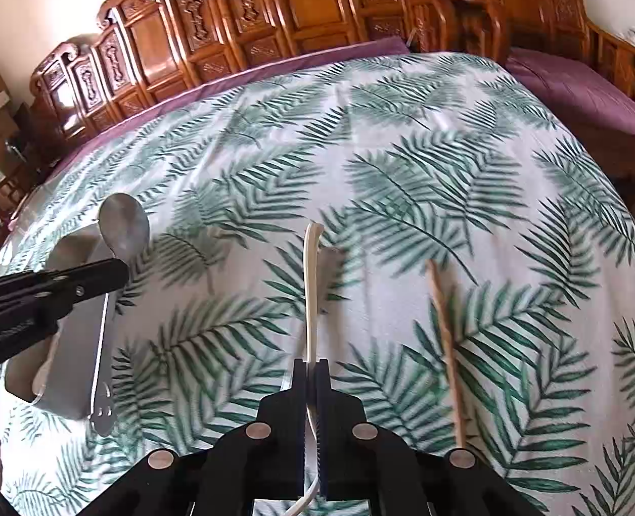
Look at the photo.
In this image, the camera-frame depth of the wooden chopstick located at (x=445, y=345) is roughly 7.1 in.
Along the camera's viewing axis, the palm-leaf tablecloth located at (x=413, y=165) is 11.5 in out.
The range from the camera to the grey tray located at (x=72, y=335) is 8.3 in.
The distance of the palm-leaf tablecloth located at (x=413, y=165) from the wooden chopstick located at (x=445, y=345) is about 7.3 in.
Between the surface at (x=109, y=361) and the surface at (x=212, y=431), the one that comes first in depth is the surface at (x=212, y=431).
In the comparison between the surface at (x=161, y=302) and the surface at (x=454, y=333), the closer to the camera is the surface at (x=454, y=333).
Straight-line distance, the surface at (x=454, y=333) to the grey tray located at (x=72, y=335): 12.3 in.
